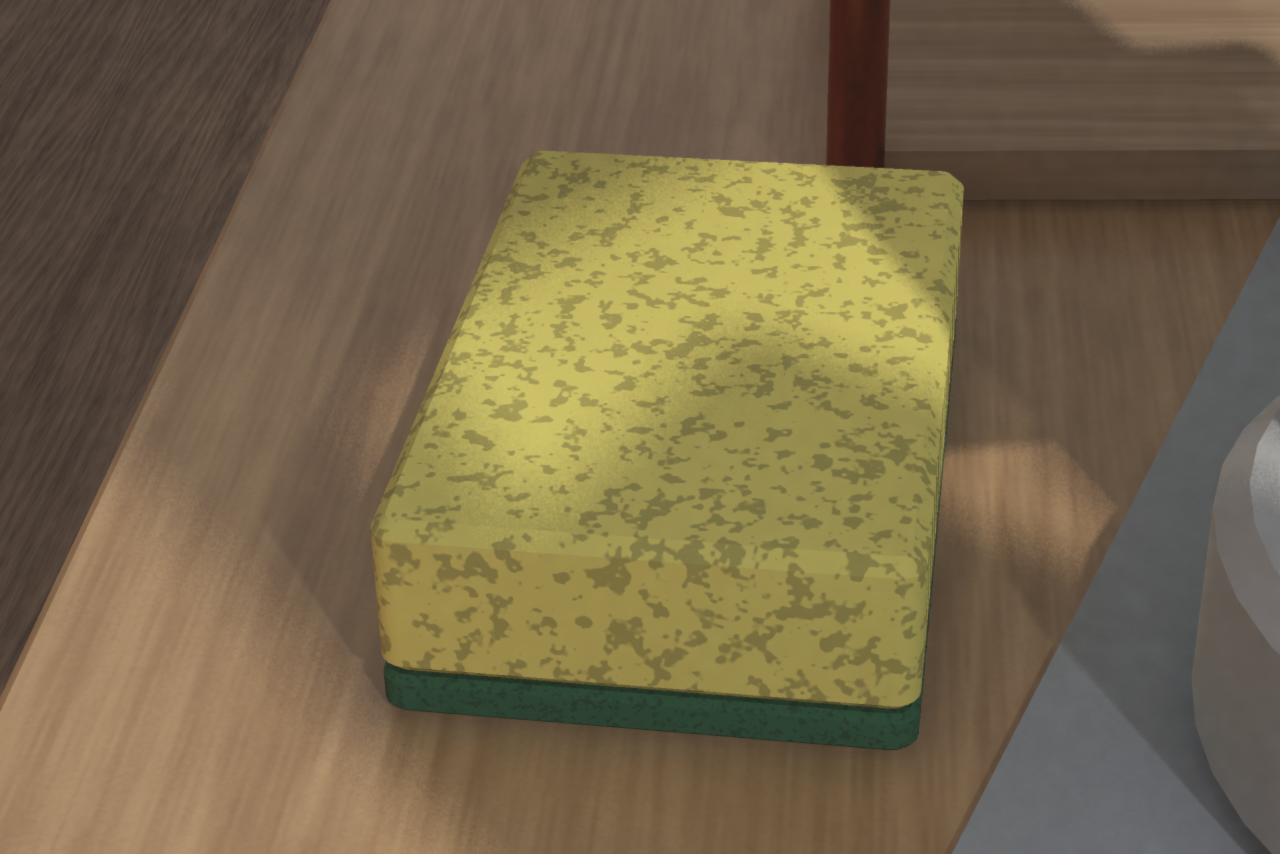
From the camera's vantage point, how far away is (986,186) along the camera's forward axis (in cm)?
45.0

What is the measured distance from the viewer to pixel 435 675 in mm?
331

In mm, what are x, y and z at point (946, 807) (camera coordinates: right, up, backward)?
(38, -47, -317)

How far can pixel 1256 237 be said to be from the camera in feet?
1.443

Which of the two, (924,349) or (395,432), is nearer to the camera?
(924,349)

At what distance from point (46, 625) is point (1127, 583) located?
150 millimetres

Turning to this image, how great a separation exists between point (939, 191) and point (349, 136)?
135mm

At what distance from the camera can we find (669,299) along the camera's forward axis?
0.365 metres

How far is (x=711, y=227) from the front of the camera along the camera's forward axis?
1.258ft

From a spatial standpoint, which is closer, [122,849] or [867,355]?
[122,849]

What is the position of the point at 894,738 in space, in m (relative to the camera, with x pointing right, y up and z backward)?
(0.032, -0.040, -0.324)

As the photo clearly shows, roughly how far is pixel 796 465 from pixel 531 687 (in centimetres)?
4.5

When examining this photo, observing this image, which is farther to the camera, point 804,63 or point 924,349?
point 804,63

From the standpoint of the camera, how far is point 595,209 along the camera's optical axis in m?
0.389

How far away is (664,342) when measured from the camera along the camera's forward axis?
1.165 ft

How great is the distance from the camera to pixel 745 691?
323mm

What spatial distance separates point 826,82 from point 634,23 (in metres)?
0.048

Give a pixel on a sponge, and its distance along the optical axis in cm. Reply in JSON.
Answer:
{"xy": [683, 455], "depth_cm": 33.1}
